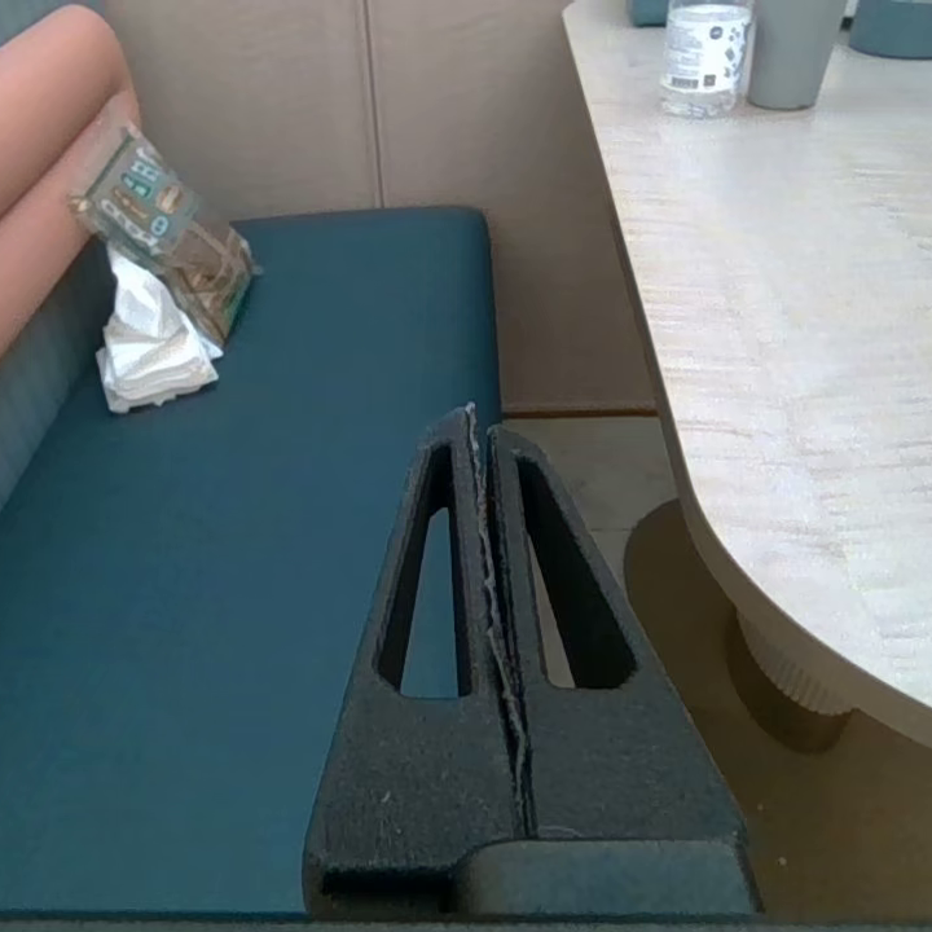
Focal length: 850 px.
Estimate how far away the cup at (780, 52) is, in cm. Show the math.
True size ≈ 6.6 cm
Edge pixels: (752, 51), (830, 56)
Size in pixels = √((830 − 752)² + (56 − 51)²) = 78 px
Distance from the camera = focal length × true size / size in pixels = 850 × 6.6 / 78 = 71.9 cm
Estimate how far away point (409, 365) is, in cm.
100.8
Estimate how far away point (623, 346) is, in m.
1.563
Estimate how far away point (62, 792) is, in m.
0.614
